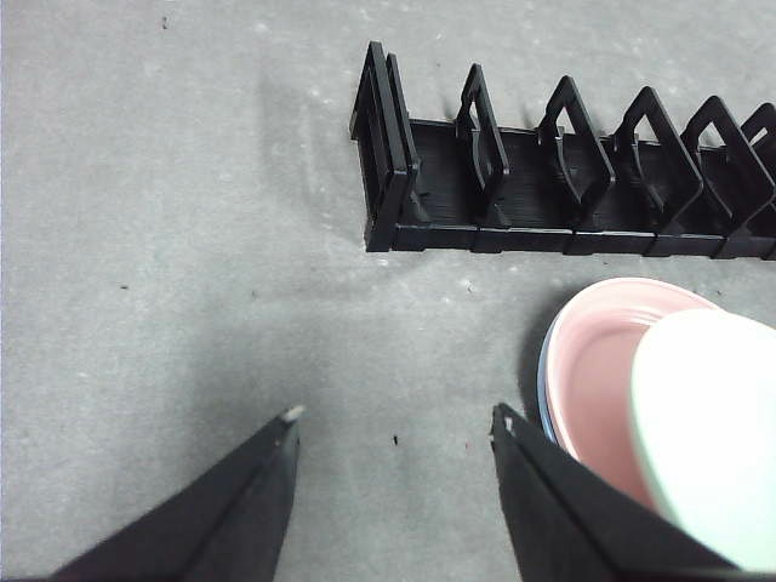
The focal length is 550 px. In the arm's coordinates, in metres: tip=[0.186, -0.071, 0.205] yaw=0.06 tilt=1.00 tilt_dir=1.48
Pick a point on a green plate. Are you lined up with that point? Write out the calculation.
Green plate: pixel (709, 424)
Spot straight below the gripper: (310, 569)
Gap right in the image ≈ 0.210 m
Gap up in the image ≈ 0.072 m
Image right, in the arm's axes = (cos(yaw), sin(yaw)) = (cos(0.06), sin(0.06)) = (0.998, 0.060)
Image up, in the arm's axes = (-sin(yaw), cos(yaw)) = (-0.060, 0.998)
Move = gap right × image right + gap up × image up = 0.210 × (0.998, 0.060) + 0.072 × (-0.060, 0.998) = (0.205, 0.084) m
Target = tip + move = (0.186, -0.071) + (0.205, 0.084) = (0.391, 0.013) m
Length of the move = √(0.205² + 0.084²) = 0.222 m
Lined up (within 0.02 m)? 0.222 ≥ 0.02, so no
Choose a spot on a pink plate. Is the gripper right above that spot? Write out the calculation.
Pink plate: pixel (594, 365)
Spot straight below the gripper: (310, 569)
Gap right in the image ≈ 0.180 m
Gap up in the image ≈ 0.130 m
Image right, in the arm's axes = (cos(yaw), sin(yaw)) = (cos(0.06), sin(0.06)) = (0.998, 0.060)
Image up, in the arm's axes = (-sin(yaw), cos(yaw)) = (-0.060, 0.998)
Move = gap right × image right + gap up × image up = 0.180 × (0.998, 0.060) + 0.130 × (-0.060, 0.998) = (0.172, 0.141) m
Target = tip + move = (0.186, -0.071) + (0.172, 0.141) = (0.358, 0.070) m
Length of the move = √(0.172² + 0.141²) = 0.222 m
Lined up (within 0.02 m)? 0.222 ≥ 0.02, so no
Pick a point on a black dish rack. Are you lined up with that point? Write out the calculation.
Black dish rack: pixel (570, 182)
Spot straight below the gripper: (310, 569)
Gap right in the image ≈ 0.175 m
Gap up in the image ≈ 0.275 m
Image right, in the arm's axes = (cos(yaw), sin(yaw)) = (cos(0.06), sin(0.06)) = (0.998, 0.060)
Image up, in the arm's axes = (-sin(yaw), cos(yaw)) = (-0.060, 0.998)
Move = gap right × image right + gap up × image up = 0.175 × (0.998, 0.060) + 0.275 × (-0.060, 0.998) = (0.158, 0.285) m
Target = tip + move = (0.186, -0.071) + (0.158, 0.285) = (0.344, 0.214) m
Length of the move = √(0.158² + 0.285²) = 0.326 m
Lined up (within 0.02 m)? 0.326 ≥ 0.02, so no
